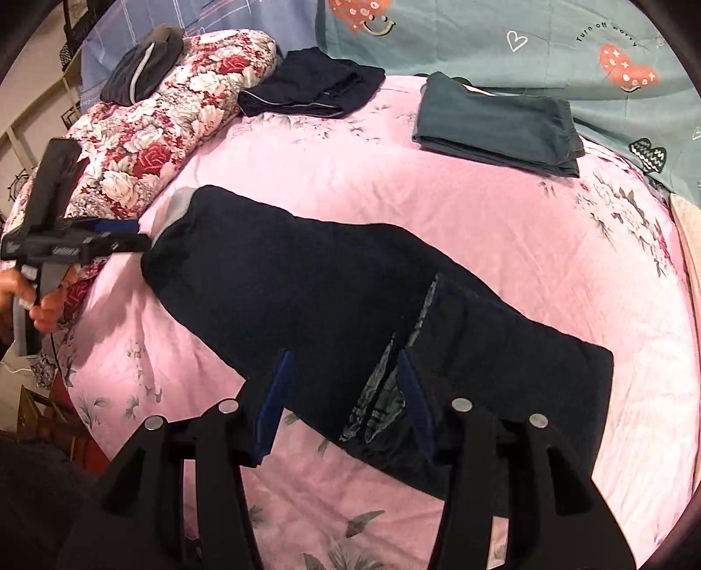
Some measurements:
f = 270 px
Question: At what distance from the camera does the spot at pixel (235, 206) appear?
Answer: 25.4 cm

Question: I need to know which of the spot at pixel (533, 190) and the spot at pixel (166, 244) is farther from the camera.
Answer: The spot at pixel (533, 190)

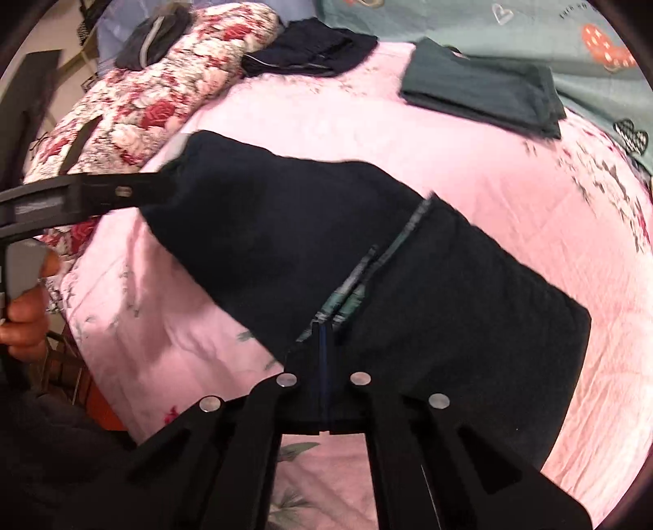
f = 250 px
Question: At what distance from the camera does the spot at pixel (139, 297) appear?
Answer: 20.6 cm

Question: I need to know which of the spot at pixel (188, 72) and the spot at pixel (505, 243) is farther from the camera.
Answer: The spot at pixel (188, 72)

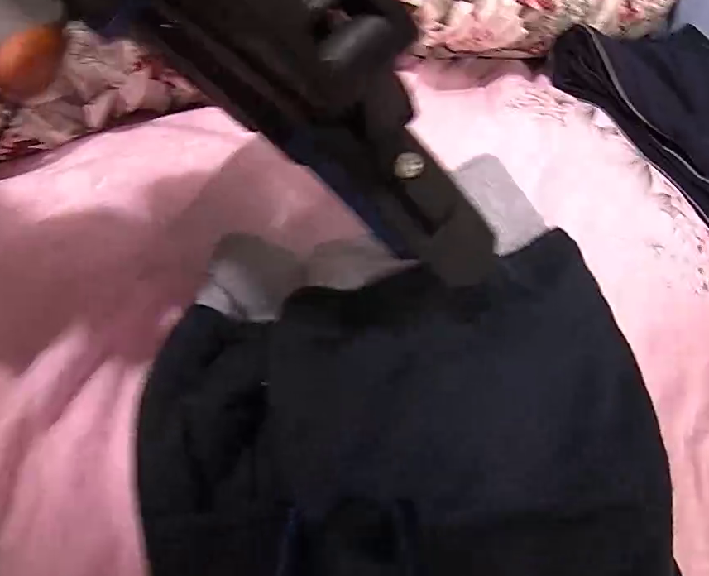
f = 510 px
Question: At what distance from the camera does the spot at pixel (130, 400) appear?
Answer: 15.3 cm

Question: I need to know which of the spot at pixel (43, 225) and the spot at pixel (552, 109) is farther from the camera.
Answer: The spot at pixel (552, 109)

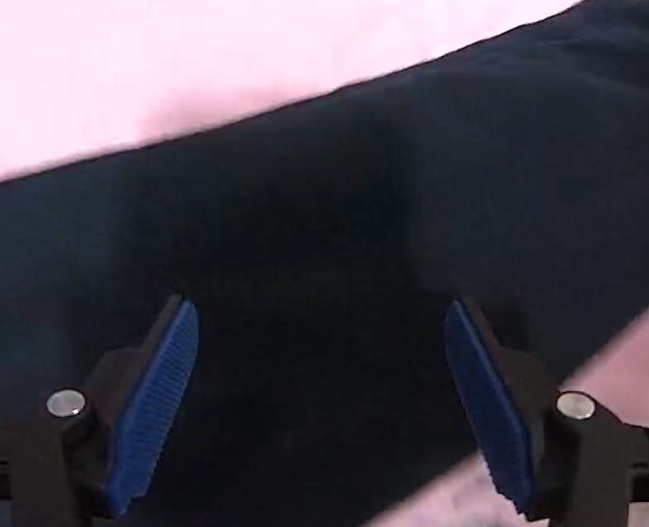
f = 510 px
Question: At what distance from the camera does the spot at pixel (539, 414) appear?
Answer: 7.6 cm

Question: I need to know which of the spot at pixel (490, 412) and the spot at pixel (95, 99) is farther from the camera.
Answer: The spot at pixel (95, 99)

